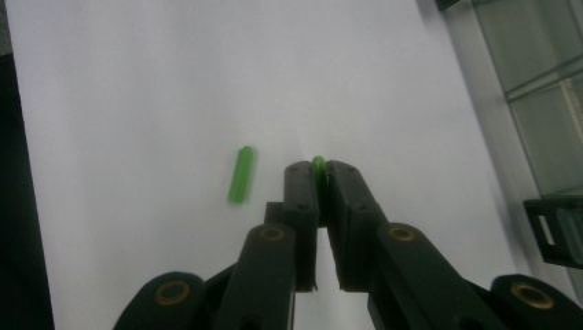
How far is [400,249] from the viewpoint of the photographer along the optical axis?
0.062m

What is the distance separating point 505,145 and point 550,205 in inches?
1.25

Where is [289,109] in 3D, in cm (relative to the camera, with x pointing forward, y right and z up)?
(13.8, -0.1, 2.6)

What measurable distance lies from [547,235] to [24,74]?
0.243 meters

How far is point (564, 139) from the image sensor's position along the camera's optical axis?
0.111 meters

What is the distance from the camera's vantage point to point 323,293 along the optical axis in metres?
0.132

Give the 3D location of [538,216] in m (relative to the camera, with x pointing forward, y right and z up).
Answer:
(0.123, 0.103, -0.021)

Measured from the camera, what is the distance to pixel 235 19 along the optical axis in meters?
0.142

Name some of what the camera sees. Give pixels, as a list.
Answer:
- small green peg [316, 164]

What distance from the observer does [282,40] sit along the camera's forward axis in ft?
0.463

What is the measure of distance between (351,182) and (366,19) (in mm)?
93

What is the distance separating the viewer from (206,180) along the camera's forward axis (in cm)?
13.7

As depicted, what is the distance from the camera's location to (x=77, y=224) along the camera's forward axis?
13.6cm

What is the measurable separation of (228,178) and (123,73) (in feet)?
0.234

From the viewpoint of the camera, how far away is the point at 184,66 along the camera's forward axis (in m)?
0.141
